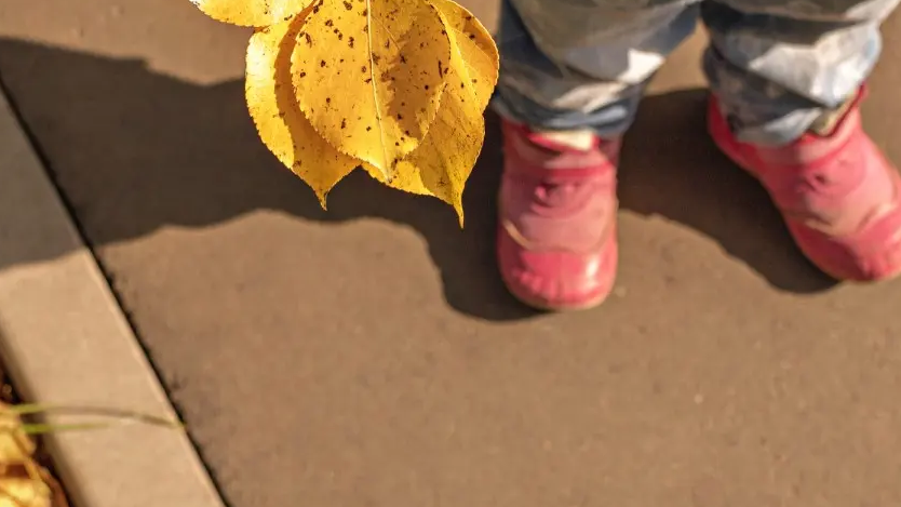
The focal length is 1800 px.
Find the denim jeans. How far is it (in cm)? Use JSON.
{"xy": [648, 14], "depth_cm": 84.0}
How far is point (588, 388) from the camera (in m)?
0.973
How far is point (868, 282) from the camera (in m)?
0.995
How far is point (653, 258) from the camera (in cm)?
101.0
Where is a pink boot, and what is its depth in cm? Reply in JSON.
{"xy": [837, 198], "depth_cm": 97.8}
